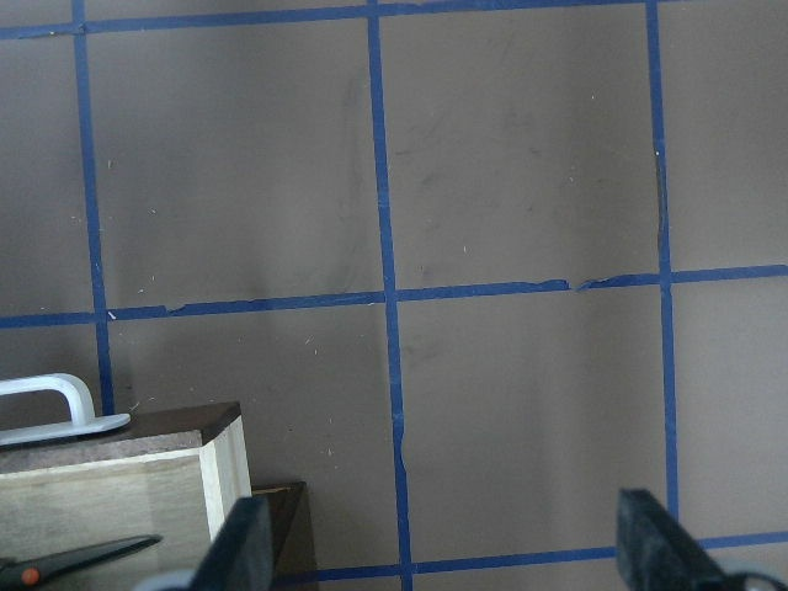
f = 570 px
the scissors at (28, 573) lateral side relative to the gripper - Left
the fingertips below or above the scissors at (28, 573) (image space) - Above
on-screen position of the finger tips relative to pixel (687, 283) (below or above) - Below
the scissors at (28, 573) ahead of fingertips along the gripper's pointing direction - 16.0 centimeters
